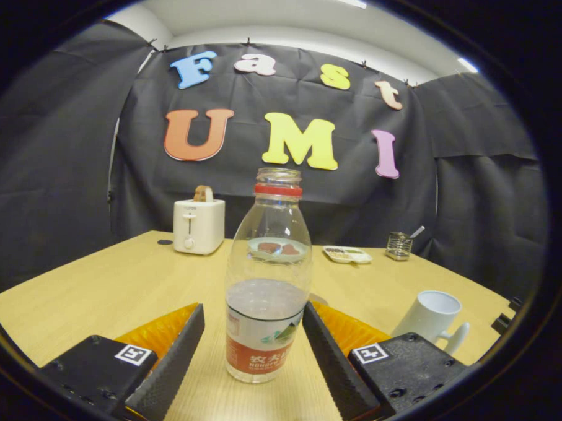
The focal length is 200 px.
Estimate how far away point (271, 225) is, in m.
0.12
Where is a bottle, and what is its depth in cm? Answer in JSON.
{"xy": [269, 267], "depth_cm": 11.6}
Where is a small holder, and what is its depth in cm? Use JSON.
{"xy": [398, 245], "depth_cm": 60.0}
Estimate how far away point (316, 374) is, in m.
0.16
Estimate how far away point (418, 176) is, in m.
0.81
